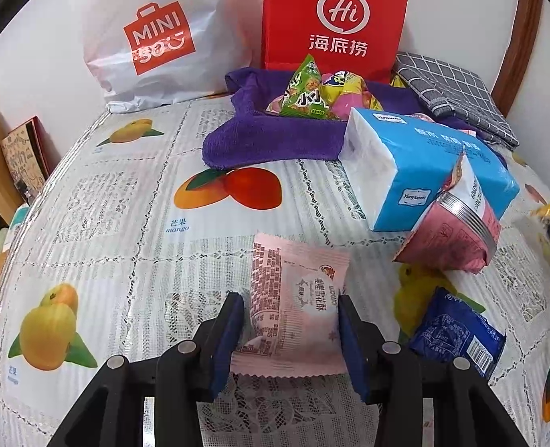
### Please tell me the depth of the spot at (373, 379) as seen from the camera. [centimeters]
6.0

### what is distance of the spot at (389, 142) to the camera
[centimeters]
13.9

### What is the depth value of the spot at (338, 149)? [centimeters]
21.1

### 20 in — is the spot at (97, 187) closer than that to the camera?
Yes.

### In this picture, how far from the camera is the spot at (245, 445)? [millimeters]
74

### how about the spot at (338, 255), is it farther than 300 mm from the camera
No.

